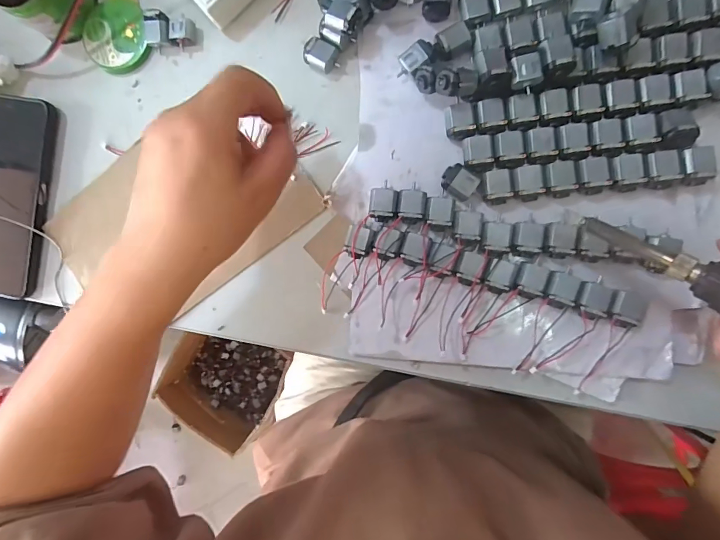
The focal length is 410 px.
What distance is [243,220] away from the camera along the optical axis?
20.2cm

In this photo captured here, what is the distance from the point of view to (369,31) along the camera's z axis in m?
0.294

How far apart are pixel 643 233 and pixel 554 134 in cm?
8.3

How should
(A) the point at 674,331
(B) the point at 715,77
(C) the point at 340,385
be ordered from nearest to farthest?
(B) the point at 715,77, (A) the point at 674,331, (C) the point at 340,385

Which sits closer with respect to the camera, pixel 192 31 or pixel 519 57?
pixel 519 57

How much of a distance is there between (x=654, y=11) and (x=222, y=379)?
972 millimetres

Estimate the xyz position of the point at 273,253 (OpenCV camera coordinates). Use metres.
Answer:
(-0.068, -0.013, 0.315)

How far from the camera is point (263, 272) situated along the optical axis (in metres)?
0.318

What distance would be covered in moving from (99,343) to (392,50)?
266 mm

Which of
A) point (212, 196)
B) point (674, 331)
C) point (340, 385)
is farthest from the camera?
point (340, 385)

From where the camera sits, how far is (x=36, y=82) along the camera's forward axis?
1.073 feet

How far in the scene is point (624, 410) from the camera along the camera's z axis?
0.288 m

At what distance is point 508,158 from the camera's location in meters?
0.274

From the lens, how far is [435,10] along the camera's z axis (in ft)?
0.916

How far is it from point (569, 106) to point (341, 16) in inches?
6.30

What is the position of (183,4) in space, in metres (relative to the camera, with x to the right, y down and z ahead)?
(-0.139, -0.209, 0.308)

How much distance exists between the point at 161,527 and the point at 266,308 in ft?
0.535

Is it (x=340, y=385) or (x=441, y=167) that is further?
(x=340, y=385)

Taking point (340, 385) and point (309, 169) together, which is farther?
point (340, 385)

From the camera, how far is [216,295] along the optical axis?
1.047 feet

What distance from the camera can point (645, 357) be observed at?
0.281m

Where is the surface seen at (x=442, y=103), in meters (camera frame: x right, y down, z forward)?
(0.057, -0.117, 0.287)

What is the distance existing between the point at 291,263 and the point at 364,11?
18.5 cm
